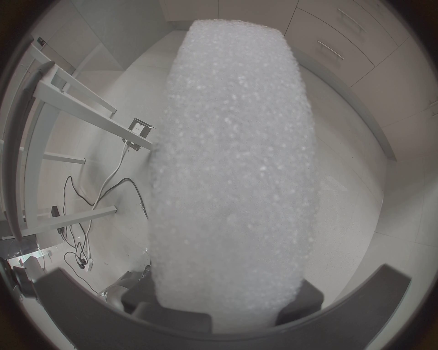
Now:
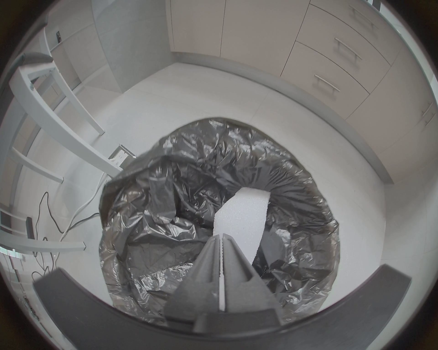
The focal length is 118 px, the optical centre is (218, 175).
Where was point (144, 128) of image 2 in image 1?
[154, 101]
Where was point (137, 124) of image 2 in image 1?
[147, 97]
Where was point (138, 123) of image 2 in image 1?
[148, 96]
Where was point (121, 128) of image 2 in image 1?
[133, 103]
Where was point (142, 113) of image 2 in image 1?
[150, 86]
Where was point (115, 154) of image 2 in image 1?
[132, 127]
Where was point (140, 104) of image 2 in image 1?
[145, 78]
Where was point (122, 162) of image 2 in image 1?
[140, 133]
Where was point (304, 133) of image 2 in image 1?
[305, 97]
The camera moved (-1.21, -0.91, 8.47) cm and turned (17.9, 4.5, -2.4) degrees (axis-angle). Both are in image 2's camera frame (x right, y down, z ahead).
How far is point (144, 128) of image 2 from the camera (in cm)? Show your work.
Match in image 1: (154, 101)
Lens distortion: too large to triangulate
Depth ≈ 41.9 cm
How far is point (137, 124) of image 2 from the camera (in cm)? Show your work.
Match in image 1: (147, 97)
Lens distortion: too large to triangulate
Depth ≈ 42.6 cm
